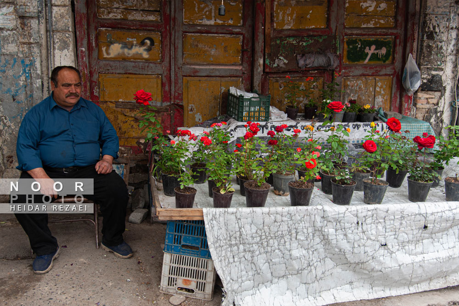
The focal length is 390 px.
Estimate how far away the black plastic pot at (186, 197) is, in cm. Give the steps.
Edges: (174, 191), (196, 191)
Physical span ≈ 15.1 cm
Apparent span = 196 - 174 = 22 px
Depth = focal length · physical span / apparent span = 390 · 15.1 / 22 = 267.7 cm
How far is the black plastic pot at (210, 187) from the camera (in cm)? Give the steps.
Edges: (210, 179), (212, 197)
Physical span ≈ 13.7 cm
Apparent span = √((212 - 210)² + (197 - 179)²) = 18 px
Depth = focal length · physical span / apparent span = 390 · 13.7 / 18 = 296.8 cm
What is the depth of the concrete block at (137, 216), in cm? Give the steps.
Edges: (129, 216), (146, 216)
Physical span ≈ 18.6 cm
Apparent span = 146 - 129 = 17 px
Depth = focal length · physical span / apparent span = 390 · 18.6 / 17 = 426.7 cm
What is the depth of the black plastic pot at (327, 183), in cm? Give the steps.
Edges: (327, 174), (327, 194)
Physical span ≈ 15.9 cm
Apparent span = 194 - 174 = 20 px
Depth = focal length · physical span / apparent span = 390 · 15.9 / 20 = 310.1 cm
